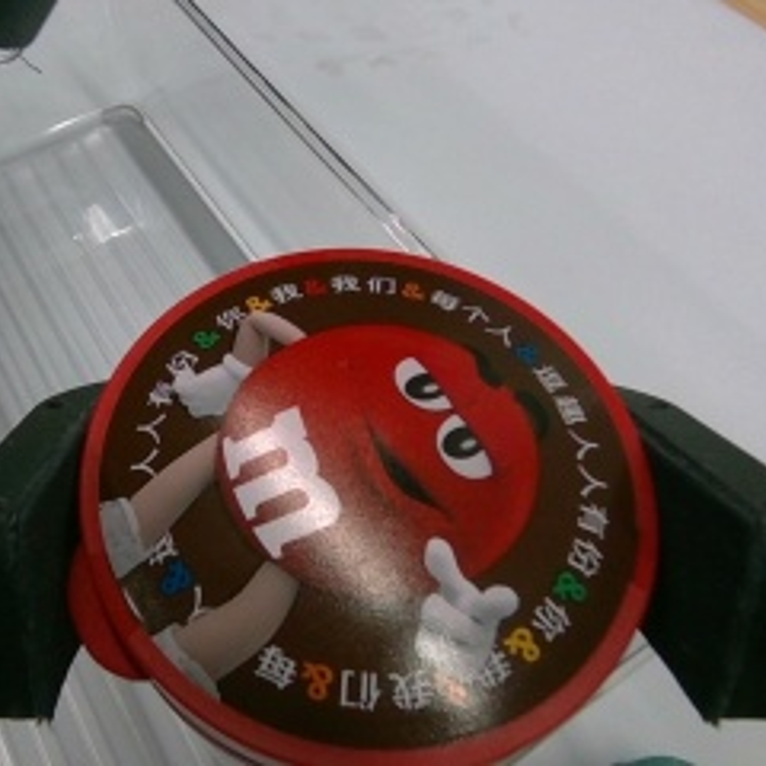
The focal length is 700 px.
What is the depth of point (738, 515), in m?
0.061
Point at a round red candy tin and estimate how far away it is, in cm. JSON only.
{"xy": [368, 560], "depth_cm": 6.4}
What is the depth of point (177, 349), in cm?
7.3
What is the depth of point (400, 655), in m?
0.061
